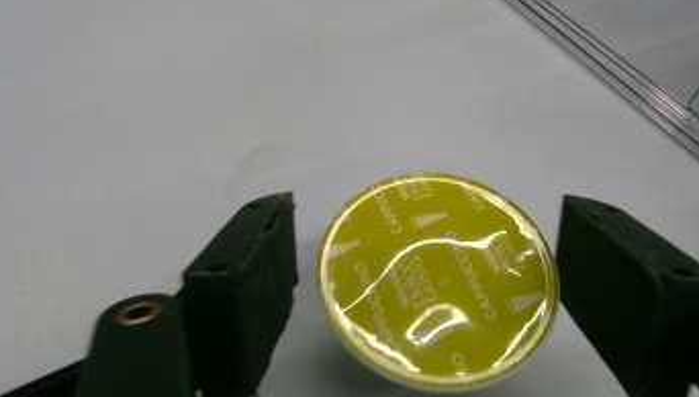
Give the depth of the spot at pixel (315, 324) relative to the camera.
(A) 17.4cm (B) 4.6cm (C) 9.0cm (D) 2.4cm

A

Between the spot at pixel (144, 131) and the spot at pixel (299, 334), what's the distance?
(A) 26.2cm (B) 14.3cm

B

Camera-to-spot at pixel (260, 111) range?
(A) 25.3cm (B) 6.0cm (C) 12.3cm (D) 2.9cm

A

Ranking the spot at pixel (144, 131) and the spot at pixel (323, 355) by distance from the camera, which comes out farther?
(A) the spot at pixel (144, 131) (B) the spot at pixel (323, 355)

A

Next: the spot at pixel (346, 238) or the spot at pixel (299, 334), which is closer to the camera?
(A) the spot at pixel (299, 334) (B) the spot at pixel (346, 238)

B

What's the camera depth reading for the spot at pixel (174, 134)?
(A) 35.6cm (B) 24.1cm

B

